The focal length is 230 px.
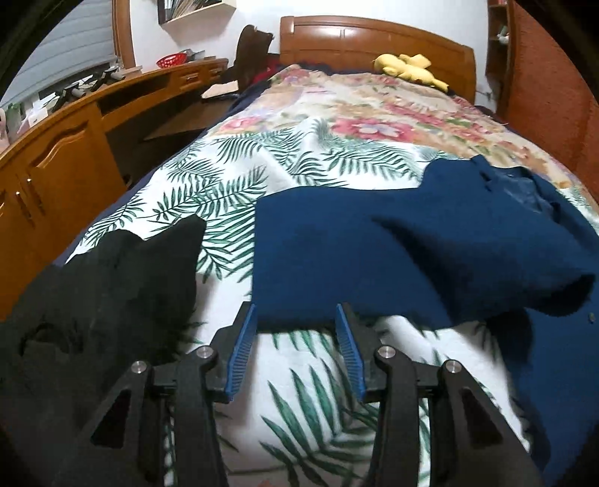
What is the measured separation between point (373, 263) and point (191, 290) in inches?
4.53

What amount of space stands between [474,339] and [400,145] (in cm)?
34.4

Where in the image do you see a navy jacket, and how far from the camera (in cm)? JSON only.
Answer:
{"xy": [337, 255], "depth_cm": 15.1}

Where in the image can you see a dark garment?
(97, 300)

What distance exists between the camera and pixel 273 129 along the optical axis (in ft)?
1.422

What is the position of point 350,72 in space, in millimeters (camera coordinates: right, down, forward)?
(318, -1052, 1047)

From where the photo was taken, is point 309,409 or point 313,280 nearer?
point 309,409

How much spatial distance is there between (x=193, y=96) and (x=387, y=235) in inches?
57.27

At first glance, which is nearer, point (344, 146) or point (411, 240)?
point (411, 240)

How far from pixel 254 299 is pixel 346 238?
7.5 cm

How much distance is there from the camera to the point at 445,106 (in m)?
0.828

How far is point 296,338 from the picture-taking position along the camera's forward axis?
0.125 m

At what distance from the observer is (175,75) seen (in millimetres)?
827

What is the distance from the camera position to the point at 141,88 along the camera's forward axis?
0.678 m

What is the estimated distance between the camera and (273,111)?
56.3 cm

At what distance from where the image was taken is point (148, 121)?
2.597 ft

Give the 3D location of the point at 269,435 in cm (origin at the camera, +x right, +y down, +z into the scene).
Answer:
(-1.3, 9.0, 8.3)

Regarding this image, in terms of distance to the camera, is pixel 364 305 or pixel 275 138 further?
pixel 275 138

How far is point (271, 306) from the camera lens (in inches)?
5.19
